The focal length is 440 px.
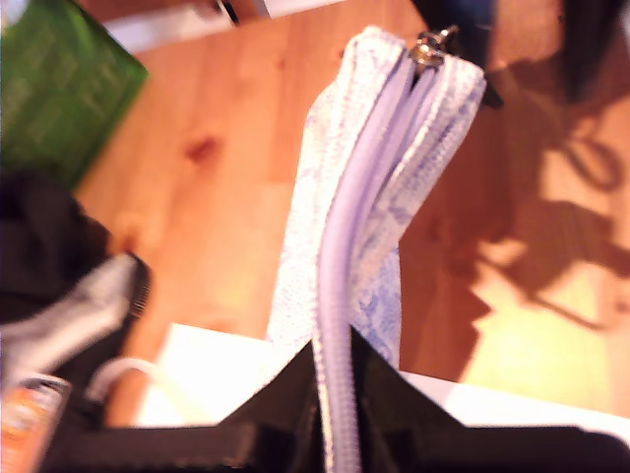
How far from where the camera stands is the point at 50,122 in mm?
401

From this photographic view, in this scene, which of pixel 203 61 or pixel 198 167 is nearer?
pixel 198 167

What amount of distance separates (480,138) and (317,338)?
281mm

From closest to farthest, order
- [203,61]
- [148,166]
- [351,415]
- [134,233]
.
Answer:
[351,415]
[134,233]
[148,166]
[203,61]

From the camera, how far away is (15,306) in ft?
1.134

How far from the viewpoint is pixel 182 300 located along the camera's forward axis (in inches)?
13.82

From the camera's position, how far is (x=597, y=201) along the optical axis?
28.3 centimetres

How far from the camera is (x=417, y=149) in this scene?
10.6 centimetres

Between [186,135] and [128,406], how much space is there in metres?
0.244

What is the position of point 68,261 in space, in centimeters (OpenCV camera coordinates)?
(-19.6, 1.5, 34.6)

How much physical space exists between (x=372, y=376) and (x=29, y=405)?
0.339m

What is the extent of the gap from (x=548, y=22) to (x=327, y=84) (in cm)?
18.2

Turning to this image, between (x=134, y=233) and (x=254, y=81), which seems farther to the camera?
(x=254, y=81)

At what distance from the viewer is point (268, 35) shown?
0.449 metres

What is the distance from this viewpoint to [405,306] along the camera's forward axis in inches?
11.56

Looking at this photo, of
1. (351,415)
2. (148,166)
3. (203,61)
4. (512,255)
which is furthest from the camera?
(203,61)

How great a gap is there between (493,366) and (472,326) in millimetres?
26

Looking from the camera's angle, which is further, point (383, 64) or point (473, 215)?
point (473, 215)

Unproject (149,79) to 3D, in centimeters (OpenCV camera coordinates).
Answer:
(-18.6, -17.5, 48.2)

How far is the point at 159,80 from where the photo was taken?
18.69 inches

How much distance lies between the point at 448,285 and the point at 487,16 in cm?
16.6

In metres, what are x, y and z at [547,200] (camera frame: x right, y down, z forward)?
(0.148, -0.027, 0.293)

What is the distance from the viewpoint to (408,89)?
10.7cm
